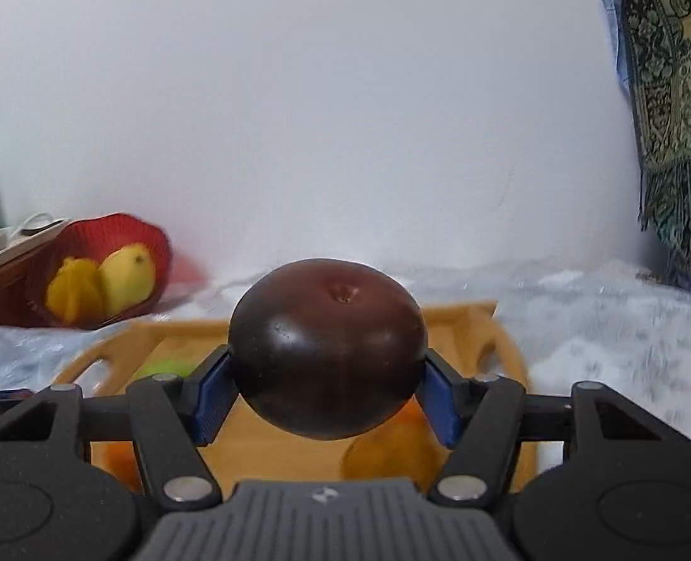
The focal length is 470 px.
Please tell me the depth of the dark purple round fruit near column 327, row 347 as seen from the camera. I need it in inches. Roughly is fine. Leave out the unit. 5
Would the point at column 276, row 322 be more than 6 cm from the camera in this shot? Yes
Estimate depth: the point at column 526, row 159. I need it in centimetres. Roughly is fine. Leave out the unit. 63
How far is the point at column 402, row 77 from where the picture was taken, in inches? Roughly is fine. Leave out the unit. 24
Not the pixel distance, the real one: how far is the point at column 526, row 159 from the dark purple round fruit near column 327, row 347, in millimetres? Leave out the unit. 608
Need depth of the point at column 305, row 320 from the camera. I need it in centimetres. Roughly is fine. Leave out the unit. 12
